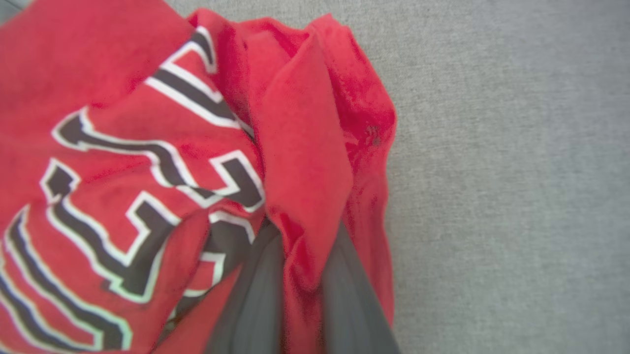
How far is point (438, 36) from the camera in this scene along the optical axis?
0.412 ft

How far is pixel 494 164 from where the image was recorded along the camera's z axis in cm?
10.9

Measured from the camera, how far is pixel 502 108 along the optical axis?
113 millimetres

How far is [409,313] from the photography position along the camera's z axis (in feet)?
0.336

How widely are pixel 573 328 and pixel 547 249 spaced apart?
35 mm

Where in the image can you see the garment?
[123, 148]

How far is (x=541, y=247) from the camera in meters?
0.100

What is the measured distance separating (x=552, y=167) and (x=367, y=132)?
0.087m

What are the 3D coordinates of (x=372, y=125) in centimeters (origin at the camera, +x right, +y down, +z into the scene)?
(2.6, -2.0, 10.8)

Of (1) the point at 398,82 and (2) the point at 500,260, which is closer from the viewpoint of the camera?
(2) the point at 500,260

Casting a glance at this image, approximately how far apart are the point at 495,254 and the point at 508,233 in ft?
0.036

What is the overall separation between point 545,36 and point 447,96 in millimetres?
65

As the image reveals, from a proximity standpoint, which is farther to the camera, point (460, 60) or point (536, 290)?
point (460, 60)

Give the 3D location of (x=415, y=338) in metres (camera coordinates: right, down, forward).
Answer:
(0.043, 0.072, 0.101)

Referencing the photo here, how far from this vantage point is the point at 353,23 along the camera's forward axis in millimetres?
133

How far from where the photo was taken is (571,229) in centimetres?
10.0

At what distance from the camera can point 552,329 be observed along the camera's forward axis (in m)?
0.094
